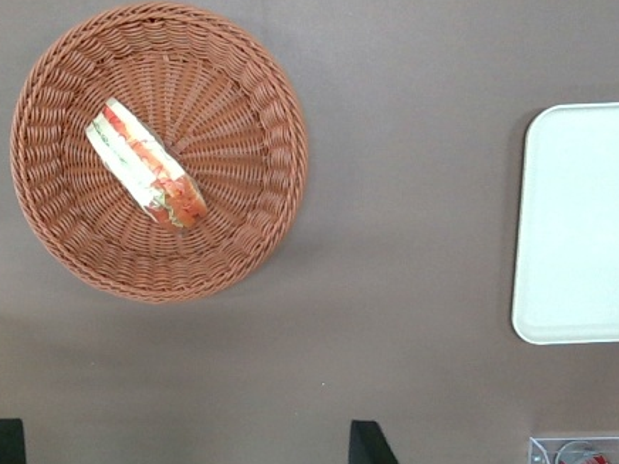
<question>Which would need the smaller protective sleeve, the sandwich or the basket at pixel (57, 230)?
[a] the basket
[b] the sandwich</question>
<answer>b</answer>
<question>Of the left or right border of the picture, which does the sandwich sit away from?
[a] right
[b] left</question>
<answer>a</answer>
